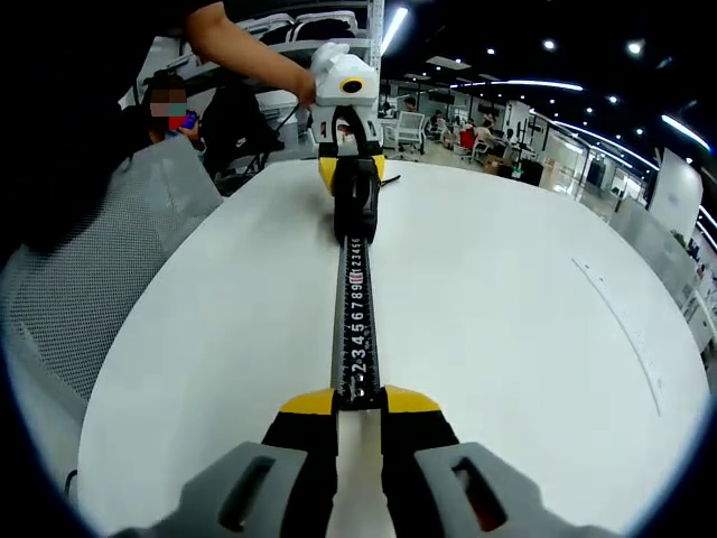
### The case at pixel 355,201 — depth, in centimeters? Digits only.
22.6

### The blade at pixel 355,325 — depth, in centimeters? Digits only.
15.5

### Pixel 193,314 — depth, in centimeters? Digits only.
16.8

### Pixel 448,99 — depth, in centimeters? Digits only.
429.0

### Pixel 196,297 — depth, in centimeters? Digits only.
18.3

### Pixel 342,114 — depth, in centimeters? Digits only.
26.1

